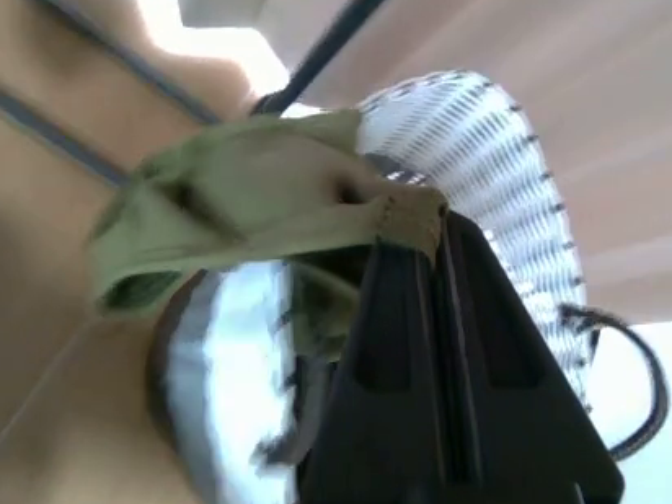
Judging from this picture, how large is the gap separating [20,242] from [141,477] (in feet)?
1.067

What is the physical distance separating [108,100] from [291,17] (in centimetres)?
28.8

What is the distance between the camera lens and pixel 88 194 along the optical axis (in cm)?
71.5

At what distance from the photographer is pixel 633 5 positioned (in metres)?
0.566

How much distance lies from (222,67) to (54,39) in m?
0.219

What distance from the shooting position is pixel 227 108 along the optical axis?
0.818 m

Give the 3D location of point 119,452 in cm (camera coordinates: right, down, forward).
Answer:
(-26.7, 25.0, 68.9)

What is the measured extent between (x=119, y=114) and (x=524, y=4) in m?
0.551

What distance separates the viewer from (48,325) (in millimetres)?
676

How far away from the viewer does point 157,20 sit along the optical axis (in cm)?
79.6

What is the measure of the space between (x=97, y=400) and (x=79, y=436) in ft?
0.145

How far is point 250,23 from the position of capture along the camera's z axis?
848mm

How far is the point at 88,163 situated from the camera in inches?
28.40

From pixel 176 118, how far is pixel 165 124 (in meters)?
0.020

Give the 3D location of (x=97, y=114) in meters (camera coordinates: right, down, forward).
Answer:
(-0.316, -0.183, 0.738)

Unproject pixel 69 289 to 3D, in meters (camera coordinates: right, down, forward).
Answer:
(-0.329, 0.046, 0.692)

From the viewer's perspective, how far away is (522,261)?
582 mm

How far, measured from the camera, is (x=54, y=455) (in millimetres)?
658
